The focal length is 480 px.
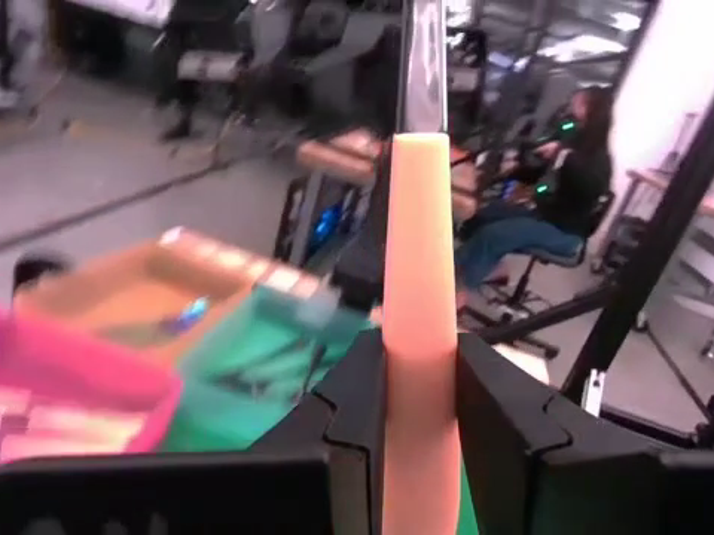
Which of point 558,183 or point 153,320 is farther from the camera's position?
point 558,183

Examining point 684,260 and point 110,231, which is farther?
point 684,260

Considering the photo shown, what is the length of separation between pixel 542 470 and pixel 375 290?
2.186ft

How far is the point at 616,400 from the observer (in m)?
2.487

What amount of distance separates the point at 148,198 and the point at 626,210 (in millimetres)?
4113

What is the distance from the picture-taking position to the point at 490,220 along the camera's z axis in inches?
90.70

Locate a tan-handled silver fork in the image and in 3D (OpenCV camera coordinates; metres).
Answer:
(423, 223), at (0.014, -0.009, 0.100)

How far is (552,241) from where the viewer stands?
2259mm

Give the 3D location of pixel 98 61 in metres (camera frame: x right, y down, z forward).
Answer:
(-2.739, -2.190, 5.205)

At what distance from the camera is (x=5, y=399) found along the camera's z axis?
0.491 m

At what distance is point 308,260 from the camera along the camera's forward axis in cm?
247.2

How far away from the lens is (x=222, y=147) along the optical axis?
15.498ft

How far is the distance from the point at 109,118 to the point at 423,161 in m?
5.208

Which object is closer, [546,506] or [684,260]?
[546,506]

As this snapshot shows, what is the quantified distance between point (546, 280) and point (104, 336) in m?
3.419

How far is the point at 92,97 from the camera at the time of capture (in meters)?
5.096

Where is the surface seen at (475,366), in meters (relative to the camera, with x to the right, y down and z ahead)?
(0.022, 0.018, 0.087)

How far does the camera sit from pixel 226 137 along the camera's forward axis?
16.588ft
